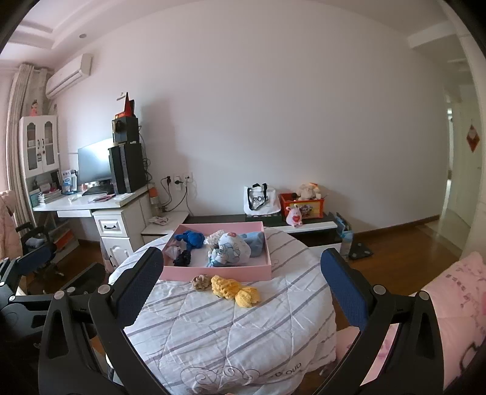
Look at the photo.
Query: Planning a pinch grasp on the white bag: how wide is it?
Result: 29.4 cm
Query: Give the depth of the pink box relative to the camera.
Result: 41.3 cm
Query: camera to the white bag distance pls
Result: 153.4 cm
